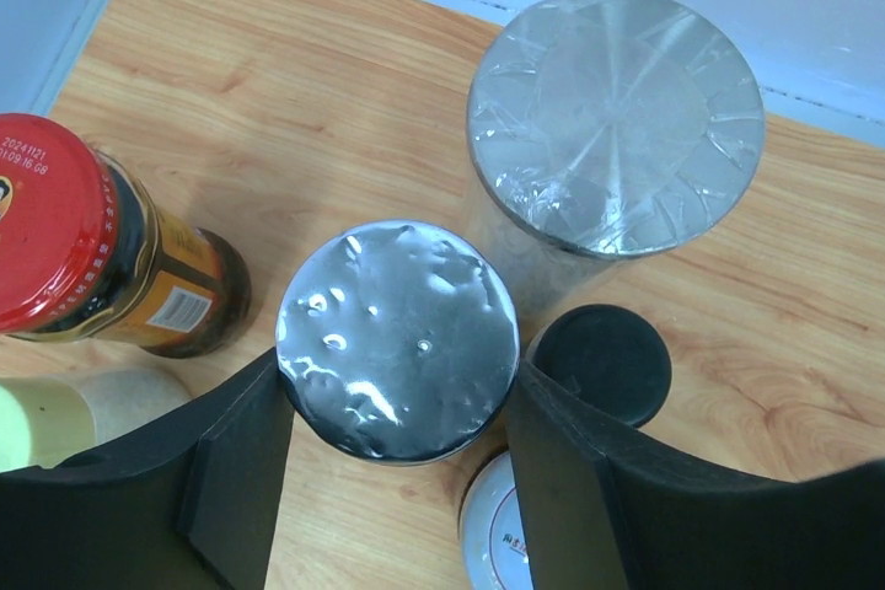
[request] What would you say the width of the silver-lidded jar at (397, 326) is?
[reply] Approximately 2.2 in.
[request] As seen in the photo, which lies farther from the camera: the silver-lidded jar at (397, 326) or the black cap?
[reply] The black cap.
